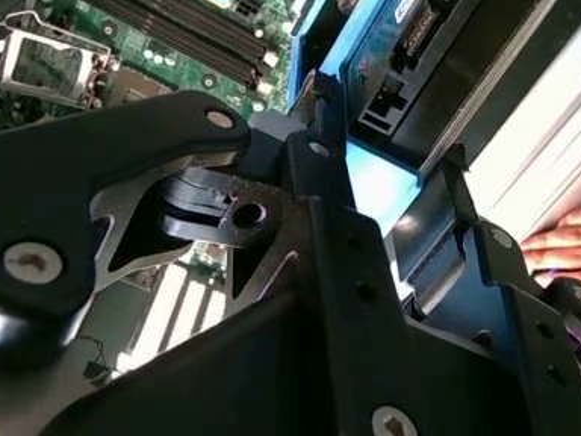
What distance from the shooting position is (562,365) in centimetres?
8.6

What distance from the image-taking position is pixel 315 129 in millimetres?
125

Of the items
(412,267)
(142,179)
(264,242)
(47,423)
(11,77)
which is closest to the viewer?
(47,423)

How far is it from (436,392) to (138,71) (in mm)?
392

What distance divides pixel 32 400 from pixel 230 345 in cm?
2.2

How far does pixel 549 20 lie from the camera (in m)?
0.23

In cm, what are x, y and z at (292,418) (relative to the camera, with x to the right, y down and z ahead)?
(0.0, 2.2, 6.9)

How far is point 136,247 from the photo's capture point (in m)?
0.10

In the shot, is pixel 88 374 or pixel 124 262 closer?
pixel 88 374

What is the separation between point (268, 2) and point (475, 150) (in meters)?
0.20

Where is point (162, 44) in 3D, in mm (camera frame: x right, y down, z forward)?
(-88, -120, 416)

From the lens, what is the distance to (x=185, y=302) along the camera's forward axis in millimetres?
502

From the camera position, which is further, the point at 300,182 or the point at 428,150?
the point at 428,150

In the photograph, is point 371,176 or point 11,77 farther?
point 11,77

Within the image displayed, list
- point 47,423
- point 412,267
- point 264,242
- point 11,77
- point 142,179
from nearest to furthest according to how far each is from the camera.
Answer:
point 47,423 < point 142,179 < point 264,242 < point 412,267 < point 11,77

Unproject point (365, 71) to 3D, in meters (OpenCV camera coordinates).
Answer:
(0.019, -0.037, 0.149)

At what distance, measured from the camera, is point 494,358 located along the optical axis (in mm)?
91

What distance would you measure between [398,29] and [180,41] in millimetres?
298

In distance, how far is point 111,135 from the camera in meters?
0.09

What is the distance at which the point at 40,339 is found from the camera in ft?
0.22

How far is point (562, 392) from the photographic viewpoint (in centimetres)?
8.1

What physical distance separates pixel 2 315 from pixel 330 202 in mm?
52
